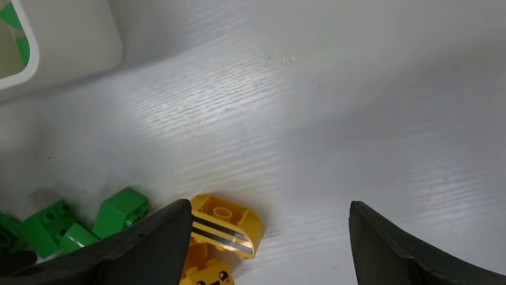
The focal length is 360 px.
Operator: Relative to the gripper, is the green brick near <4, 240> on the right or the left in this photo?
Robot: left
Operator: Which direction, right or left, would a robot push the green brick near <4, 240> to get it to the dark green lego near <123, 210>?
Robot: right
